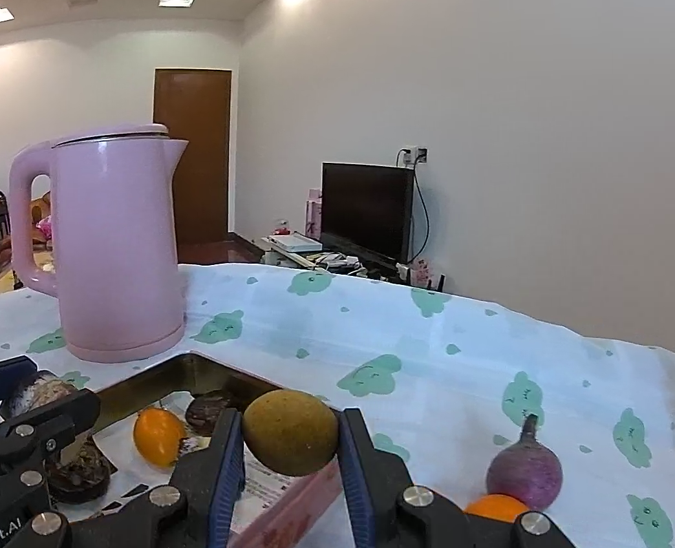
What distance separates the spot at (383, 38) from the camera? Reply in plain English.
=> Relative to the camera, the spot at (383, 38) sits at a depth of 1.94 m.
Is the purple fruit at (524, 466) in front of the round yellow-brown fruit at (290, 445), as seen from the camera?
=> no
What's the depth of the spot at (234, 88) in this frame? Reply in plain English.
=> The estimated depth of the spot at (234, 88) from the camera is 4.06 m.
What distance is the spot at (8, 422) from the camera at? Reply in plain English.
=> The spot at (8, 422) is at a depth of 0.10 m.
